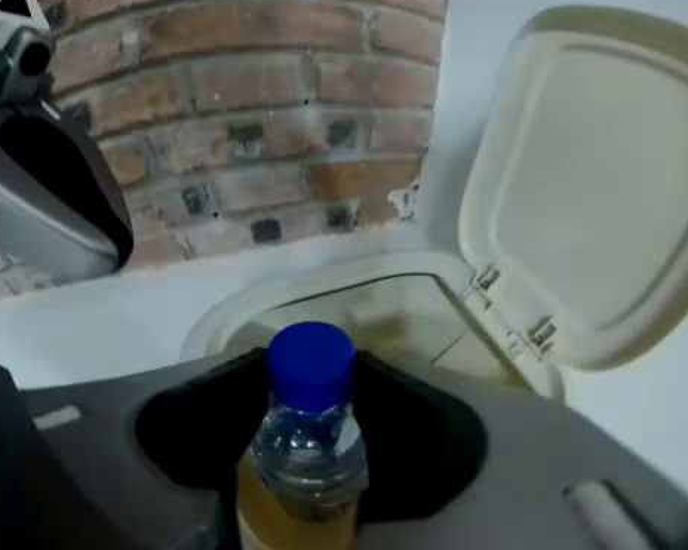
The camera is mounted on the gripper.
**Question:** Is the surface at column 372, row 103 located more distant from the camera compared to the surface at column 432, row 200? True or false?
**Answer:** false

**Question:** Okay, the surface at column 519, row 260 versus the surface at column 309, row 264: which one's closer to the camera? Reply in plain English.
**Answer:** The surface at column 519, row 260 is nearer.

**Question:** What's the camera's distance to the surface at column 125, row 157? Reply in plain English.
**Answer:** Depth: 146 mm.

**Question:** Using depth, how far is the surface at column 519, row 260 from the surface at column 411, row 131? Reply in plain English.
**Answer:** I get 216 mm.

